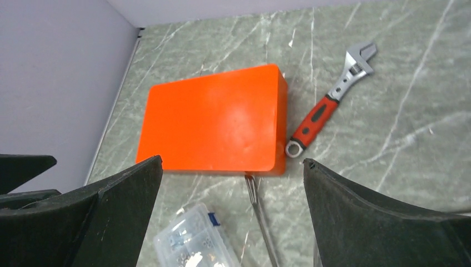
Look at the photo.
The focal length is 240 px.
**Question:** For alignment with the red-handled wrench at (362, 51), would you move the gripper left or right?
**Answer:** right

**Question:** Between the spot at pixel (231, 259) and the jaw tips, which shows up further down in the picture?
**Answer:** the spot at pixel (231, 259)

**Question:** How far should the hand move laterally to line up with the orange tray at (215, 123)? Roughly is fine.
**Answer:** left: 4 cm

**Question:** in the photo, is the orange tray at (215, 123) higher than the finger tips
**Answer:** yes

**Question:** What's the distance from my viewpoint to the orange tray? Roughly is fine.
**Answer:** roughly 46 cm

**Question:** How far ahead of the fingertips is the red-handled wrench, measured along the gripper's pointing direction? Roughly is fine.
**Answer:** roughly 32 cm

